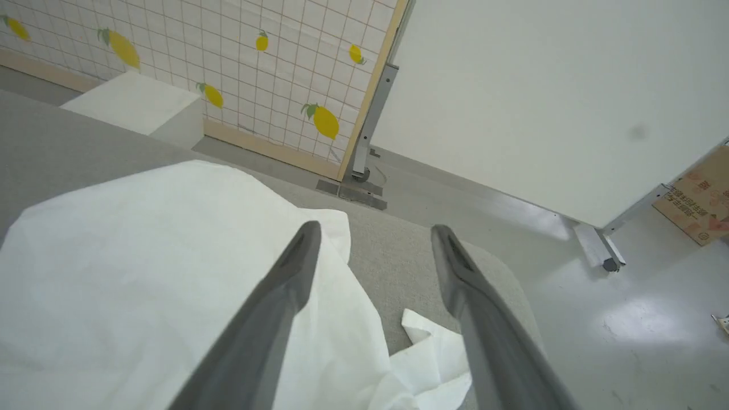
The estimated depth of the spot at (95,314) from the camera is eight inches.
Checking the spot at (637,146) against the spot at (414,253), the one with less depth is the spot at (414,253).
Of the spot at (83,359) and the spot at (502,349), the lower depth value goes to the spot at (502,349).
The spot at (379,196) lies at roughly forty inches from the camera.
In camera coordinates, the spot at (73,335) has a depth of eight inches.
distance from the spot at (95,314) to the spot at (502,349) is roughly eleven inches
